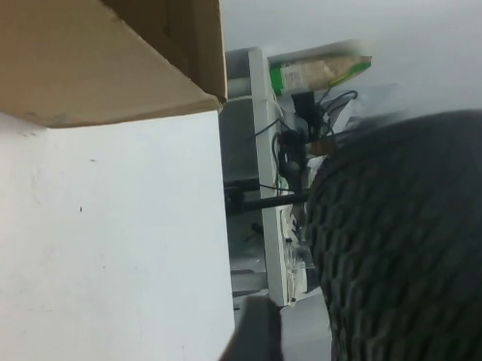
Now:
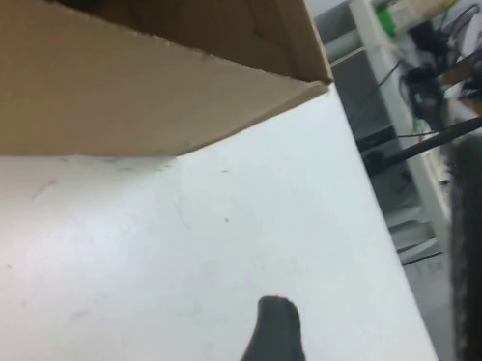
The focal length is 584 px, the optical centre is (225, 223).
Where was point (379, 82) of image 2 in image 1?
[256, 132]
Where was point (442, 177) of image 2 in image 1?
[287, 234]
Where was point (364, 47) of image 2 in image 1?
[252, 96]
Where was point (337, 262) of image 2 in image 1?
[178, 284]
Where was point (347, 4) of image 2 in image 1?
[246, 51]
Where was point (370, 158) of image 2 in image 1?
[231, 197]
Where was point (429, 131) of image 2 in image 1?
[287, 189]
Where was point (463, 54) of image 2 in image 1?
[332, 131]
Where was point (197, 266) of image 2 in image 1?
[36, 248]
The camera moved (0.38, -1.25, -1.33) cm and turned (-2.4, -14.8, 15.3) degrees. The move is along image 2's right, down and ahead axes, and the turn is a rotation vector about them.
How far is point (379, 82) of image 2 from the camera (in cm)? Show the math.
Same point in image 1: (256, 132)
Lens distortion: small
With the camera's turn undone = (256, 132) rotated by (2.4, 14.8, -15.3) degrees = (381, 76)
Parallax in y = 76 - 82 = -6 px, too small to triangulate
Estimated depth: about 133.2 cm
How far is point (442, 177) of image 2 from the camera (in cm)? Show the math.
Same point in image 1: (287, 234)
Lens distortion: small
With the camera's turn undone = (287, 234) rotated by (2.4, 14.8, -15.3) degrees = (443, 171)
Parallax in y = 171 - 177 = -6 px, too small to triangulate
Estimated depth: about 133.8 cm
